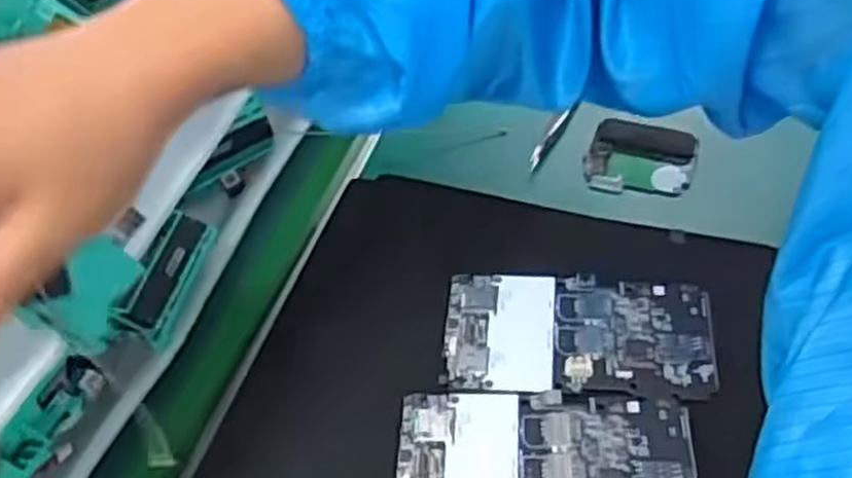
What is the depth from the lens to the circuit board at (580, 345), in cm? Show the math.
Edge pixels: (444, 329), (713, 341)
Actual size across the line of sight ≈ 13.5 cm
Size in pixels = √((713 − 444)² + (341 − 329)²) = 269 px
Focal length ≈ 820 px
Distance = focal length × actual size / size in pixels = 820 × 13.5 / 269 = 41.2 cm
